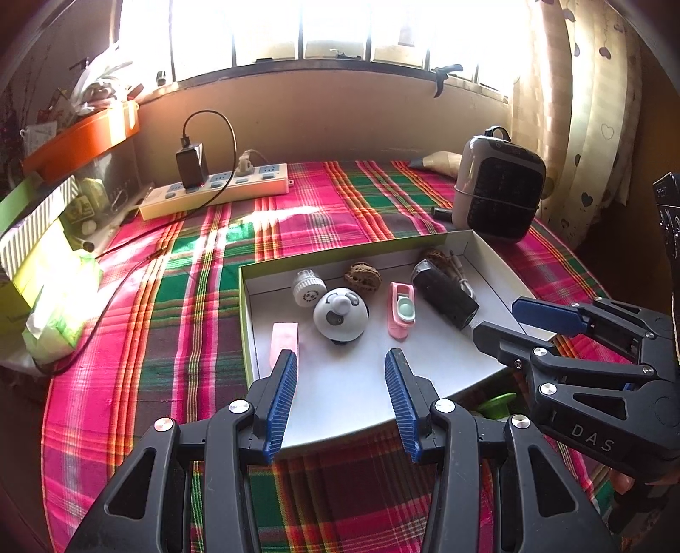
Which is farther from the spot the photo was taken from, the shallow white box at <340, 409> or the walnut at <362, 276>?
The walnut
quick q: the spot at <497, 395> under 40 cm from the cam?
Yes
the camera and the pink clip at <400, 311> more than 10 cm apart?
Yes
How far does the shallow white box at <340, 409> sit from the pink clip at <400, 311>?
8.4 cm
